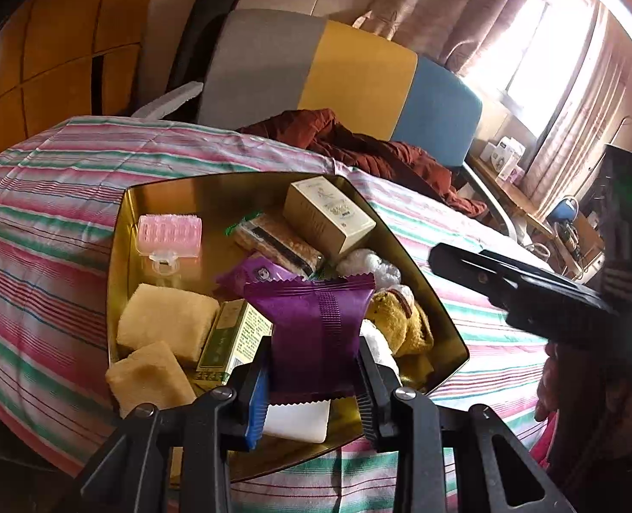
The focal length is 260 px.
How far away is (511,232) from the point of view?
73.7cm

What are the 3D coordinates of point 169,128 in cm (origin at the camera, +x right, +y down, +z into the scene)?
(-29.5, -26.5, 43.0)

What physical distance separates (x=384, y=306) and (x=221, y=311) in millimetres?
129

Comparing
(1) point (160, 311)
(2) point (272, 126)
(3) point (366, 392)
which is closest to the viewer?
(3) point (366, 392)

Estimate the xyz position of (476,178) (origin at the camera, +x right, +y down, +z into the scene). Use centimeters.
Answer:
(70.2, -35.2, 96.2)

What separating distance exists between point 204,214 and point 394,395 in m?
0.288

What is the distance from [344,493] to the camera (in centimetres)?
14.1

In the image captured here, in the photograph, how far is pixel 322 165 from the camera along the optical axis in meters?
0.466

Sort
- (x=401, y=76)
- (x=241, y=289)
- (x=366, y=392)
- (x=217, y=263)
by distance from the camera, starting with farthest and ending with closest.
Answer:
1. (x=401, y=76)
2. (x=217, y=263)
3. (x=241, y=289)
4. (x=366, y=392)

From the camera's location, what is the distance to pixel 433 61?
80.3cm

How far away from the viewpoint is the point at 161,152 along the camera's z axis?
36.6 centimetres

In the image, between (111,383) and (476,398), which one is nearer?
(111,383)

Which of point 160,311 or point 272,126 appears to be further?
point 272,126

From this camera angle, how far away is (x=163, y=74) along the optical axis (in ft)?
3.019

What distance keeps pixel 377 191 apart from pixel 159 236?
37.1cm

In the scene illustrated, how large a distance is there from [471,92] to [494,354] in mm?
1113

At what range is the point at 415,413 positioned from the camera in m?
0.064

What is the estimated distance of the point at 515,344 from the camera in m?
0.324

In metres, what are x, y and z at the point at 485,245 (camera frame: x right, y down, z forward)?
(0.383, -0.030, 0.507)

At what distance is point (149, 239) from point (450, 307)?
36.9cm

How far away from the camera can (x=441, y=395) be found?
0.219 m

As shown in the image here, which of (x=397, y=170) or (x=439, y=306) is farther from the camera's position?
(x=397, y=170)
